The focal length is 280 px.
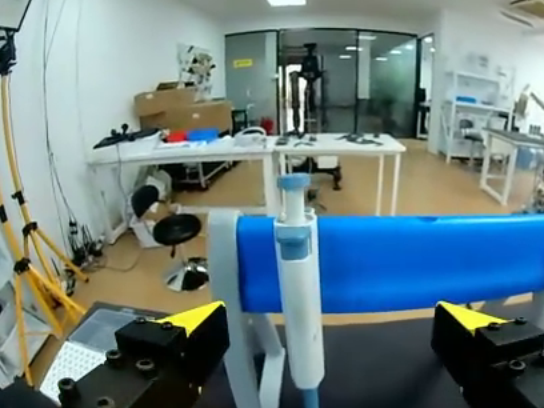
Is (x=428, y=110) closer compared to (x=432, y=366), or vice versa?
(x=432, y=366)

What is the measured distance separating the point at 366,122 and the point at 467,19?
2.921 m

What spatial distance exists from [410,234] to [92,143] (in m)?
2.804

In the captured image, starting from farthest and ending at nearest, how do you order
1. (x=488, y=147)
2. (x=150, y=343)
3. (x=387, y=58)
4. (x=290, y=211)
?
(x=387, y=58)
(x=488, y=147)
(x=290, y=211)
(x=150, y=343)

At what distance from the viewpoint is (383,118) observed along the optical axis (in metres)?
5.243

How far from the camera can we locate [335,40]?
4.849 m

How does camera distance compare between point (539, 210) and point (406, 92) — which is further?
point (406, 92)

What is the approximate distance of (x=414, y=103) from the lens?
4.992 meters

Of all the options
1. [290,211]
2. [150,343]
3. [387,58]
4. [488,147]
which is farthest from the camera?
[387,58]

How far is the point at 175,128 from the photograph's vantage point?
2.892 meters

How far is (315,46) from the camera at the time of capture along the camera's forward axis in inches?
107.33

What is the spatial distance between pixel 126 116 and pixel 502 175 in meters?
4.739

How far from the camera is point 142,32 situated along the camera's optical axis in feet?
8.711

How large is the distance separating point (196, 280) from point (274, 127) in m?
4.465

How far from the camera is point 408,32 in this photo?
438.6 centimetres

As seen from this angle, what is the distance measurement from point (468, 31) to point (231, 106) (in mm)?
3857

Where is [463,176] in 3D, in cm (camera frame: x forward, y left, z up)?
(312.2, -250.5, 37.2)

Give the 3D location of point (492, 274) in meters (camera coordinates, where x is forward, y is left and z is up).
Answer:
(0.162, -0.164, -0.055)

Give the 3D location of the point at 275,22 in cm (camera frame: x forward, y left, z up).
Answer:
(484.6, 10.4, 362.2)

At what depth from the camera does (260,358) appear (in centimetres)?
37.2

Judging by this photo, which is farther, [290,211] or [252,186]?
[252,186]

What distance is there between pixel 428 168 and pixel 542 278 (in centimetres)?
388.6

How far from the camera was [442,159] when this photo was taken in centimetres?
382.6
